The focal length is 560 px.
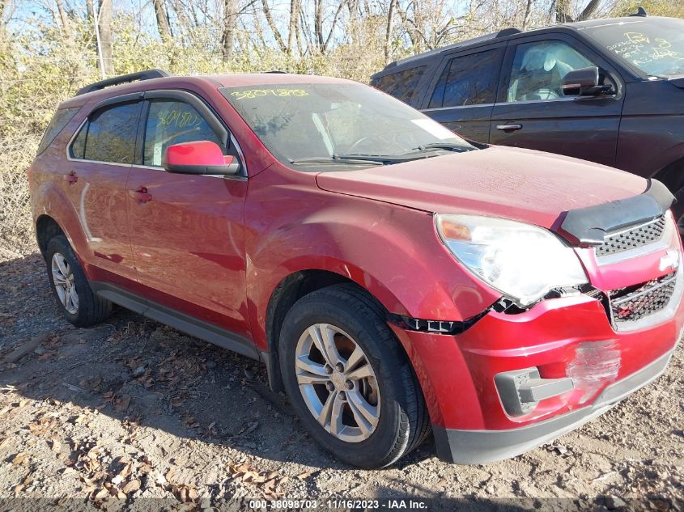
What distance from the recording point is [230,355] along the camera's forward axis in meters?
3.89

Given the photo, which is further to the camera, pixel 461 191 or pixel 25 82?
pixel 25 82

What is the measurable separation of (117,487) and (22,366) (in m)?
2.01

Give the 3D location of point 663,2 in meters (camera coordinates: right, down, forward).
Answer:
(8.96, -7.08, 15.69)

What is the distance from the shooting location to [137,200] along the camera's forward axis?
3516 mm

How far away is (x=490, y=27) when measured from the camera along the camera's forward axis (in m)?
14.6

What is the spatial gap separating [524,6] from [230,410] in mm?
16812

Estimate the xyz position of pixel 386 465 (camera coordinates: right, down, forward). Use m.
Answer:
(0.19, 0.91, 2.43)

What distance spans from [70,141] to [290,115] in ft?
7.51

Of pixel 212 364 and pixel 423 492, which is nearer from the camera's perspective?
pixel 423 492

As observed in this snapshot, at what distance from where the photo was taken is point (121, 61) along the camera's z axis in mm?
10828

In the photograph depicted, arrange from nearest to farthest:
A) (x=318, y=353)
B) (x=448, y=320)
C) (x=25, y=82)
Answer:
(x=448, y=320) < (x=318, y=353) < (x=25, y=82)

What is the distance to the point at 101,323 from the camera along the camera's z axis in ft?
15.5

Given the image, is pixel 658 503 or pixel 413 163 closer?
pixel 658 503

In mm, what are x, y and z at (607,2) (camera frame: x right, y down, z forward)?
(7805, -7472, 16547)

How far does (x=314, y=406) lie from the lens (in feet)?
8.72

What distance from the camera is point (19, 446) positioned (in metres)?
3.00

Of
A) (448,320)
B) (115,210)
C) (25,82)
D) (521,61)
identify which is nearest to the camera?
(448,320)

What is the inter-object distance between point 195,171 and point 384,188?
1042mm

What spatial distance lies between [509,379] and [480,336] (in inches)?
7.5

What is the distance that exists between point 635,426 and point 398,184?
1.64 m

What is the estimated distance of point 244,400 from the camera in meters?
3.28

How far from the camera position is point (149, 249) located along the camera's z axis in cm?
347
